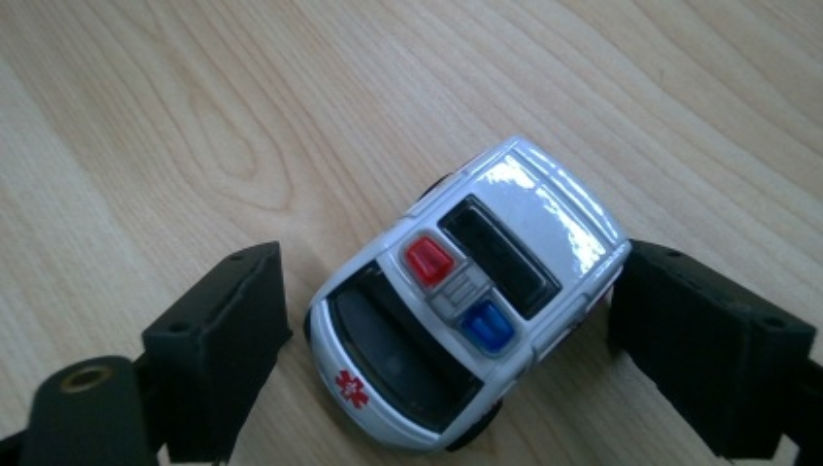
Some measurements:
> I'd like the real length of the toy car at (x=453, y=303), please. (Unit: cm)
6.0
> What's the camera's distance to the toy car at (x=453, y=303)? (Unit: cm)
6.2
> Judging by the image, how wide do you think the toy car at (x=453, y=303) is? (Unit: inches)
1.2
